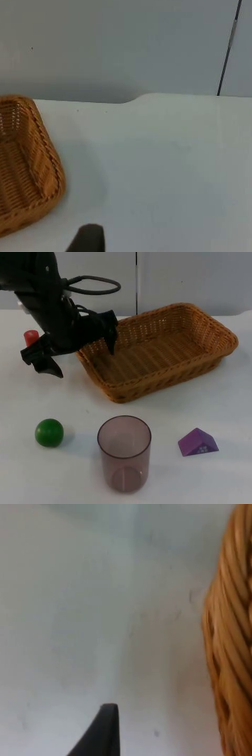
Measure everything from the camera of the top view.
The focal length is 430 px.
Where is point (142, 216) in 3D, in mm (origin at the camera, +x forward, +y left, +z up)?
(544, -21, -115)

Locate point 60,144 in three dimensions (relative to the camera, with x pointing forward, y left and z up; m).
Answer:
(0.626, 0.095, -0.027)

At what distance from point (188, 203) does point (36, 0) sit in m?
0.338

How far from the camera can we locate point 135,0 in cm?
57.7

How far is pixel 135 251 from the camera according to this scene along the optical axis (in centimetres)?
51.2

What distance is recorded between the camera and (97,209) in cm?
55.1

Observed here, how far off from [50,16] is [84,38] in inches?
2.21

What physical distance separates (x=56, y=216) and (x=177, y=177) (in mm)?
170

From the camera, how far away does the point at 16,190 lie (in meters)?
0.563

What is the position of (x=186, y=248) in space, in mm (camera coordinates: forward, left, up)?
(514, -72, -147)

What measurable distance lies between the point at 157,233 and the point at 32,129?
0.212 m

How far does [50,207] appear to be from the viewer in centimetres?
49.0

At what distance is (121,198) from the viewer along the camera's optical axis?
0.563 metres

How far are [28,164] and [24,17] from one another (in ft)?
0.680

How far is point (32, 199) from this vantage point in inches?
21.75

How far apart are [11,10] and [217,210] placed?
389 millimetres

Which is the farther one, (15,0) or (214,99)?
(214,99)

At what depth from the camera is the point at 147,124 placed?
65.4cm

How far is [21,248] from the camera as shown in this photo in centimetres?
51.4

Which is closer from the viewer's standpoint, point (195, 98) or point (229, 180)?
point (229, 180)

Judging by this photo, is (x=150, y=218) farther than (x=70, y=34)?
No
